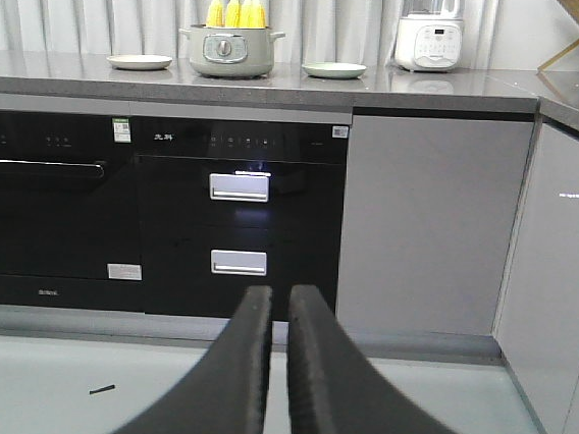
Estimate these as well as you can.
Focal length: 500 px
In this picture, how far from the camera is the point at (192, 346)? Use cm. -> 161.4 centimeters
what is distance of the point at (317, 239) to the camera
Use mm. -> 1460 millimeters
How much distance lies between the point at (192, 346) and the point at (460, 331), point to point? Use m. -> 0.821 meters
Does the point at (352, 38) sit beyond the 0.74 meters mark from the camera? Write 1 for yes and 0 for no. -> 1
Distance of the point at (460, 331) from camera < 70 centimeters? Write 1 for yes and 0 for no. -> 0
